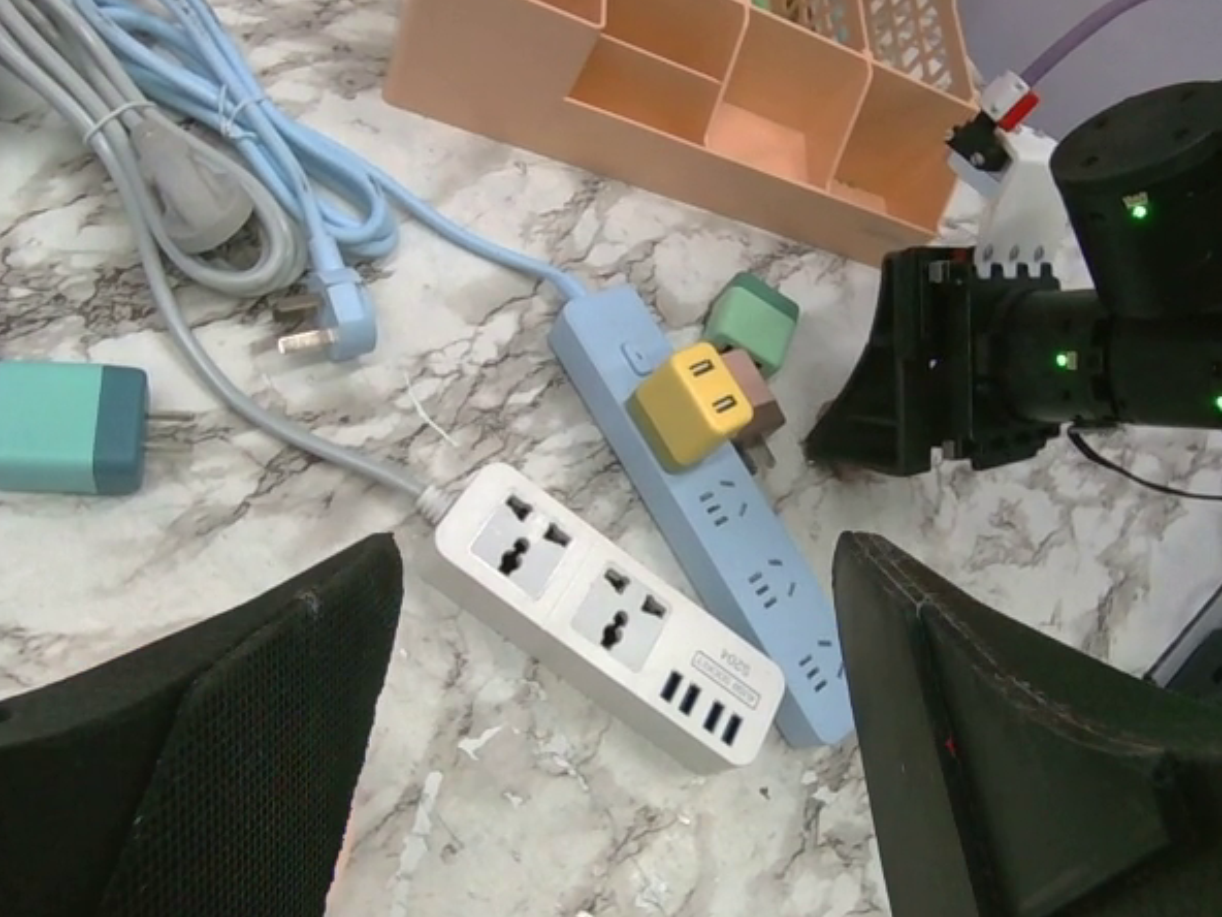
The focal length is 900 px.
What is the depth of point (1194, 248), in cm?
29.0
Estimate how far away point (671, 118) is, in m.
0.49
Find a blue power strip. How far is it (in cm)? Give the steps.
Position in the image: (740, 558)
Endpoints: (581, 298), (846, 733)
Size in pixels = sqrt((846 - 581)**2 + (733 - 298)**2) = 509 px
Actual size ~ 22.8 cm
Distance = focal length * actual size / size in pixels = 900 * 22.8 / 509 = 40.3 cm
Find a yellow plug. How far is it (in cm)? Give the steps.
Position in the image: (692, 409)
Endpoints: (645, 433), (732, 378)
Size in pixels = sqrt((732 - 645)**2 + (433 - 378)**2) = 103 px
Actual size ~ 4.6 cm
Distance = focal length * actual size / size in pixels = 900 * 4.6 / 103 = 40.2 cm
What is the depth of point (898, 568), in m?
0.12
